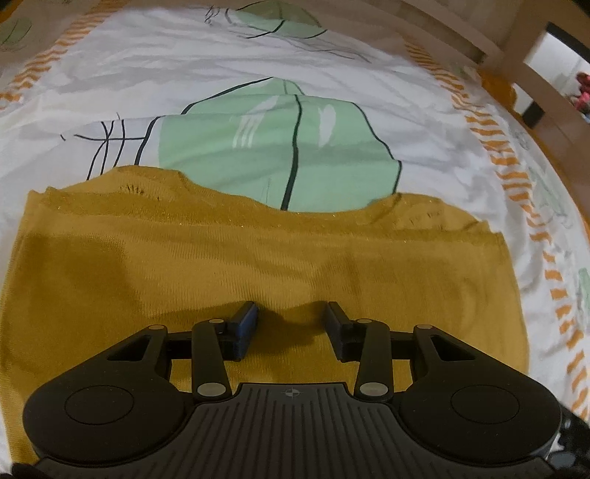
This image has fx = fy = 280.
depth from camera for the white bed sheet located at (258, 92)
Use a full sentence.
Relative to the camera, the white bed sheet located at (258, 92) sits at a depth of 0.250 m.
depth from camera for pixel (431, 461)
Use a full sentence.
Relative to the camera, pixel (431, 461) sits at a depth of 0.035 m.
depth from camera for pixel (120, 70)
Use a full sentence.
Relative to the camera, pixel (120, 70) sits at a depth of 0.236 m.
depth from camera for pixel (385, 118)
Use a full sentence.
Relative to the camera, pixel (385, 118) sits at a depth of 0.287 m.
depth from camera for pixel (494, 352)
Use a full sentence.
Relative to the camera, pixel (494, 352) sits at a depth of 0.160 m.
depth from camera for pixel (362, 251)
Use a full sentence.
Relative to the camera, pixel (362, 251) sits at a depth of 0.186 m.
